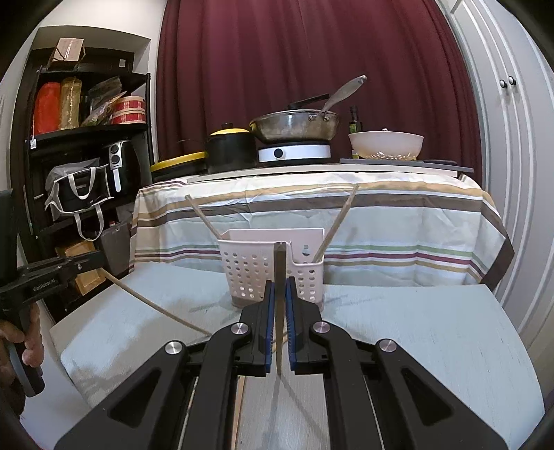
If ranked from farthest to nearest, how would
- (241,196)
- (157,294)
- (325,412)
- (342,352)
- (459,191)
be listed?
(241,196), (157,294), (459,191), (325,412), (342,352)

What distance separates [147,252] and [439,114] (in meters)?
1.436

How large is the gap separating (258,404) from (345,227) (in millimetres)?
419

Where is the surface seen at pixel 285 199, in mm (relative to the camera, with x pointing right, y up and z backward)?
(21, 64, -536)

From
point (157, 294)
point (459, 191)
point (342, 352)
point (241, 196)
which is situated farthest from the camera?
point (241, 196)

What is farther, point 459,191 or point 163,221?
point 163,221

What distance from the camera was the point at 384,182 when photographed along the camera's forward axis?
17.47 inches

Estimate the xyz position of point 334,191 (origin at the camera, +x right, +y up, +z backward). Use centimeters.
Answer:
(13.5, 7.9, -48.7)

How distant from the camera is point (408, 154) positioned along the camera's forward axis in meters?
0.482

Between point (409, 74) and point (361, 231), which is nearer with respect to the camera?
point (361, 231)

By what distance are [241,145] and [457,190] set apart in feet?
2.385

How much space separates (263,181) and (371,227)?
315 mm

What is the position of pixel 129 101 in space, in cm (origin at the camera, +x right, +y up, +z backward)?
(-81.8, 69.5, -81.7)

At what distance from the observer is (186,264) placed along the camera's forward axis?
2.424 feet

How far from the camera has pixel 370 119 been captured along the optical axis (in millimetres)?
852

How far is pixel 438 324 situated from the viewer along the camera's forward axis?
26.5 centimetres

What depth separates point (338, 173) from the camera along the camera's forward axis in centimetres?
53.0

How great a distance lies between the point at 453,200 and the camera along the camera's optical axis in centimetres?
37.3

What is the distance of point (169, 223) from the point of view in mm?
709

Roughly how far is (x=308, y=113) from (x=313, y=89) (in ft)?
1.575

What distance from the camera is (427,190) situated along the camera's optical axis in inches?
15.76

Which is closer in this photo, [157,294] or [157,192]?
[157,294]

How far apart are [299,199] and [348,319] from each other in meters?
0.303
